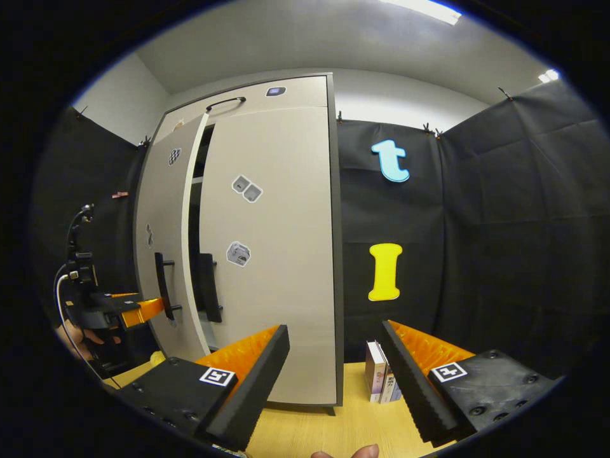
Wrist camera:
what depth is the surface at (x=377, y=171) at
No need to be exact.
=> 98 cm
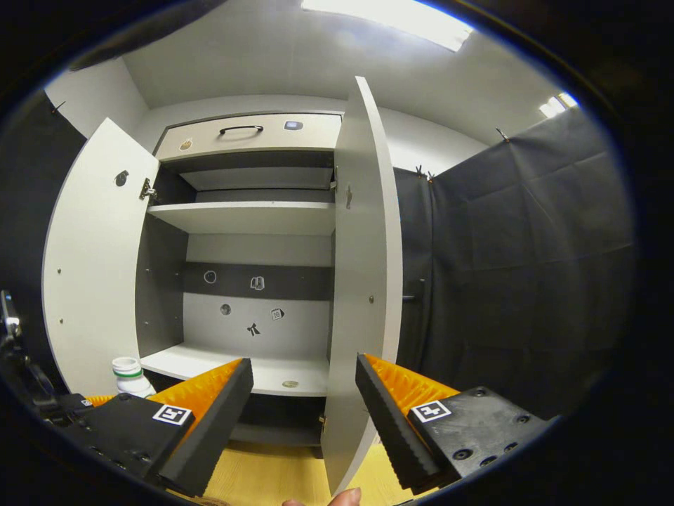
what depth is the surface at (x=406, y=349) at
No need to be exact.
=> 108 cm
